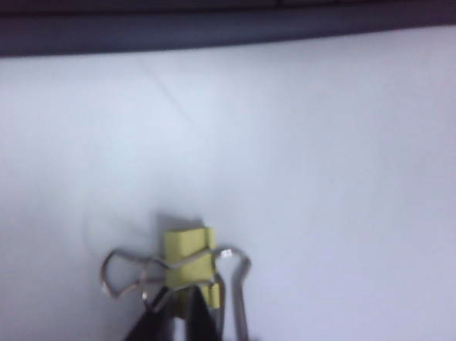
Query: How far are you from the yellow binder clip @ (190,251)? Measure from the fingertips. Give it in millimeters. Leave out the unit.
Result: 15
